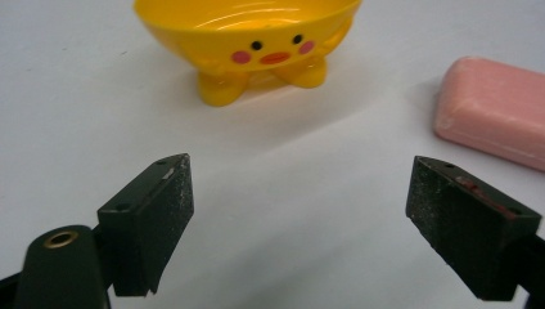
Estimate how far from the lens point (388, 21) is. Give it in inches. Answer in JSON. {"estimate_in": 9.2}
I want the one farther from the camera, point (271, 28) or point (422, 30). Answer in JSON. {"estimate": "point (422, 30)"}
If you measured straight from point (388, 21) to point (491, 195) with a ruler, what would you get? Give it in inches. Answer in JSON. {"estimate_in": 8.3}
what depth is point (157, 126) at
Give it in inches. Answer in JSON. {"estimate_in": 6.6}
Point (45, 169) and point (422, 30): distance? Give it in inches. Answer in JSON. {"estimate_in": 11.1}
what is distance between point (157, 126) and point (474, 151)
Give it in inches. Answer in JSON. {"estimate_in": 7.5}
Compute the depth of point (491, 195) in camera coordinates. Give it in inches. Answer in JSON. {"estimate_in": 2.6}
